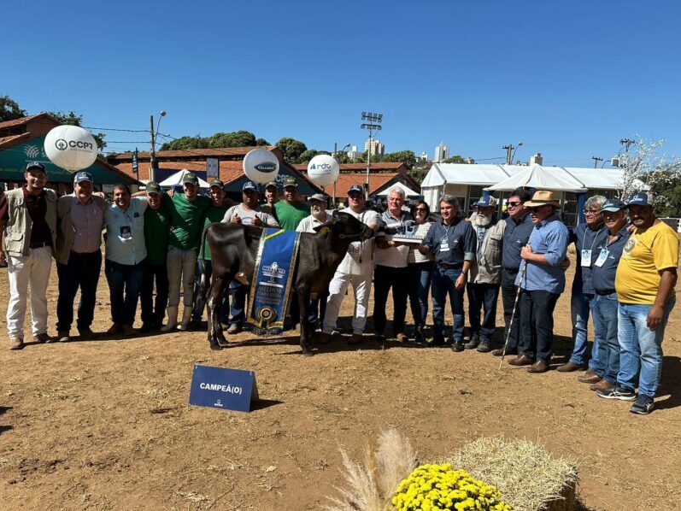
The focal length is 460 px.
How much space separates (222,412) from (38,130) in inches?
1412

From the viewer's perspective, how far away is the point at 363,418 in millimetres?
4214

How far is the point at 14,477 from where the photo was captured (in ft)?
10.1

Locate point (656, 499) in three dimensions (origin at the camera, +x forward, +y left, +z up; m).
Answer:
(3.20, -2.16, -1.67)

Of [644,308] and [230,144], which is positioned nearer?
[644,308]

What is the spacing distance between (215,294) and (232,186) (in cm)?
3017

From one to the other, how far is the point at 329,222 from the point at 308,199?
1.34 m

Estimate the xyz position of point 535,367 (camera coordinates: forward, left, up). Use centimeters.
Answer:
(567, -237, -137)

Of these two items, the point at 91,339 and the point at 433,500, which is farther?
the point at 91,339

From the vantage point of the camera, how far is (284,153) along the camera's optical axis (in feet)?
225

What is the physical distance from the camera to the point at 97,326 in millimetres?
6908

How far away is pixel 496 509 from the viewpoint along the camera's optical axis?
187 centimetres

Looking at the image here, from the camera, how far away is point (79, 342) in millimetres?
6038

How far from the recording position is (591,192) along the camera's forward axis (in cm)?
3401

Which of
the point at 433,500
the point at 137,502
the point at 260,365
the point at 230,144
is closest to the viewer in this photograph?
the point at 433,500

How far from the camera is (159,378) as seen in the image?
493 centimetres

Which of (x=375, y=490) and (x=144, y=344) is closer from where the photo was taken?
(x=375, y=490)

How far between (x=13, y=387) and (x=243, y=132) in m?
61.3

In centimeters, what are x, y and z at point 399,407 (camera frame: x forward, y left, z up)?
(450, -57, -148)

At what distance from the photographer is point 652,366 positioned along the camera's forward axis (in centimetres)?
448

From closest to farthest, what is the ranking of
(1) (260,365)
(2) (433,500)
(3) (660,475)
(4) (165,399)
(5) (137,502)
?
(2) (433,500) → (5) (137,502) → (3) (660,475) → (4) (165,399) → (1) (260,365)

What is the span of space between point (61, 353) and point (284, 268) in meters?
2.91

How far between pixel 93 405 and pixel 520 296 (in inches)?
195
